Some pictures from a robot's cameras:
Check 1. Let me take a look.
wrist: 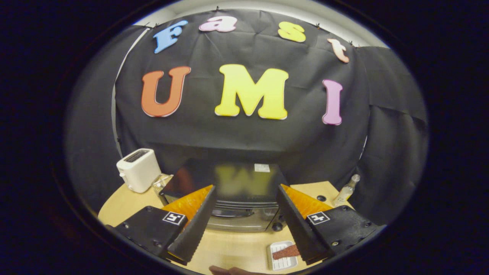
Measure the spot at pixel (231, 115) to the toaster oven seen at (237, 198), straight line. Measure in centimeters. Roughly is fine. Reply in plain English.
As the crow flies, the spot at pixel (231, 115) to the toaster oven seen at (237, 198) is 42 centimeters.
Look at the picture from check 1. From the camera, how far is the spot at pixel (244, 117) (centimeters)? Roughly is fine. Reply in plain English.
Seen from the camera, the spot at pixel (244, 117) lies at a depth of 56 centimeters.
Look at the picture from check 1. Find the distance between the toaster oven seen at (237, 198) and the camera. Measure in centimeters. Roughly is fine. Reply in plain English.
The toaster oven seen at (237, 198) is at a depth of 24 centimeters.
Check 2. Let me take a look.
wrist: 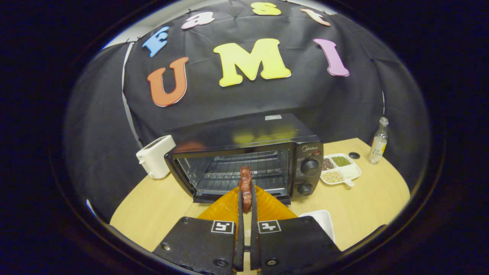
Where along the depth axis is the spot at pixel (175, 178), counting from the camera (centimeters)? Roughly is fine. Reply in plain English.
The spot at pixel (175, 178) sits 26 centimeters from the camera.
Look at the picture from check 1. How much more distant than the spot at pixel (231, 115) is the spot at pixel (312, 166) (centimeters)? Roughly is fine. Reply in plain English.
Relative to the camera, the spot at pixel (312, 166) is deeper than the spot at pixel (231, 115) by 10 centimeters.
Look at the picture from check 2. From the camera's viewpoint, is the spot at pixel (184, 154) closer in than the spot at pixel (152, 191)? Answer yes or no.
Yes.
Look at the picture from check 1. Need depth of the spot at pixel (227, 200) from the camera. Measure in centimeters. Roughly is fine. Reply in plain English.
Relative to the camera, the spot at pixel (227, 200) sits at a depth of 23 centimeters.
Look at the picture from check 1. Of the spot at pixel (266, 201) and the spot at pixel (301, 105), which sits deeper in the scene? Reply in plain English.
Of the spot at pixel (266, 201) and the spot at pixel (301, 105), the one farther from the camera is the spot at pixel (301, 105).
